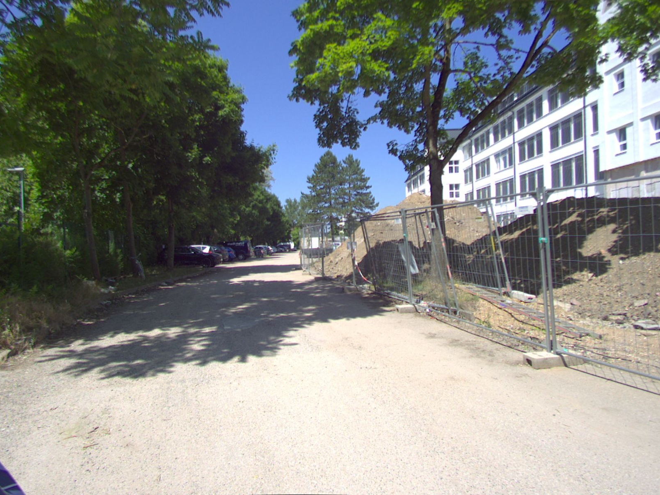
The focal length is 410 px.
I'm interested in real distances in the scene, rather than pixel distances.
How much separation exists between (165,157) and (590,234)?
13973 millimetres

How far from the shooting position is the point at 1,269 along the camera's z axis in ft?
24.6

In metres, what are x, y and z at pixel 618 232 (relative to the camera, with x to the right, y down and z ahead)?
(6.60, -0.32, 9.92)

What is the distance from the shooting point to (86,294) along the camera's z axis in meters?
9.55

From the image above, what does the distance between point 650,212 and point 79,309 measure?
502 inches

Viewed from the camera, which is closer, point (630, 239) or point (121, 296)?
point (630, 239)

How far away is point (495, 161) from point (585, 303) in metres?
54.2

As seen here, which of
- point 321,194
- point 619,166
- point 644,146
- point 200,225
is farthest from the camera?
point 321,194

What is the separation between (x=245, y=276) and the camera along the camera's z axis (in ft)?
59.9

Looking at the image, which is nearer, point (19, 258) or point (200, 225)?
point (19, 258)

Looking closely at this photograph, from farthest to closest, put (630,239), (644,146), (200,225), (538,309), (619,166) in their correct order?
1. (200,225)
2. (619,166)
3. (644,146)
4. (630,239)
5. (538,309)

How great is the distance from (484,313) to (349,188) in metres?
63.0

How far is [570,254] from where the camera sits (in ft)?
33.0

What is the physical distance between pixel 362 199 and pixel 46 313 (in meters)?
64.0

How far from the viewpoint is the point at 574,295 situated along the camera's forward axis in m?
8.84

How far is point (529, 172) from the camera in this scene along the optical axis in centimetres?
4902

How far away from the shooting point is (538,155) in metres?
46.8

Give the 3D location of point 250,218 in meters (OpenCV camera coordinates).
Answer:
(-11.12, -3.89, 56.54)

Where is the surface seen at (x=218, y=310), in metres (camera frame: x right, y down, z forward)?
(-2.48, 1.36, 8.94)

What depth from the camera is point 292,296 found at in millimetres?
11058

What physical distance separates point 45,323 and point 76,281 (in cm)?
604

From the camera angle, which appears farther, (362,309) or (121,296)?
(121,296)

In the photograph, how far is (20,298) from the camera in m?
6.53
